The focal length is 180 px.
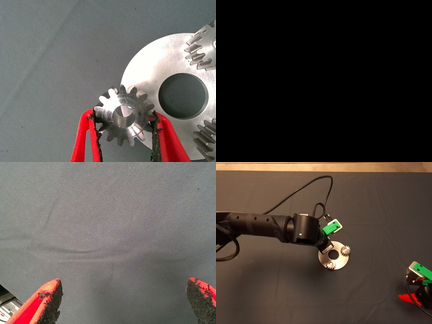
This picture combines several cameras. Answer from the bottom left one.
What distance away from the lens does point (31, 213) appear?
0.164 metres

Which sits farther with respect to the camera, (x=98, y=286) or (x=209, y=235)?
(x=98, y=286)

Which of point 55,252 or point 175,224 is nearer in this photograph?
point 175,224

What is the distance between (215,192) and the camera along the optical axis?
137 mm

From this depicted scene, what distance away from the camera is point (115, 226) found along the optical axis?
0.504ft

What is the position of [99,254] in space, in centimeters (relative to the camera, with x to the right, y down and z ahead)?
(-0.8, 1.1, 16.0)

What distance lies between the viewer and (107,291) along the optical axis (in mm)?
165

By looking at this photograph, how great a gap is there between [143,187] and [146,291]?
9.2 cm

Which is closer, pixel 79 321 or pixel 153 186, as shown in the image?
pixel 153 186

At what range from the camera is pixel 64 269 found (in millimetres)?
169

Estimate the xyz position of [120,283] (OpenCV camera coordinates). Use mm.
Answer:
(12, 37, 161)

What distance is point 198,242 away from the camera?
144 millimetres

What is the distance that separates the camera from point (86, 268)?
16.5 centimetres

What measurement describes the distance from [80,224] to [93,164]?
5.3 cm

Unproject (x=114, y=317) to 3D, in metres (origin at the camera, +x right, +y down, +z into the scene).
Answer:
(0.007, 0.072, 0.168)

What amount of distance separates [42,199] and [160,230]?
0.109 meters

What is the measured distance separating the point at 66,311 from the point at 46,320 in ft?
0.357

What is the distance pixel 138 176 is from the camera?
0.472 feet

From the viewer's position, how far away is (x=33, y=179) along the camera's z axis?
0.158 m

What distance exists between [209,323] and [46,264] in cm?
14.3

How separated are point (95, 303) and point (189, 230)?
108mm
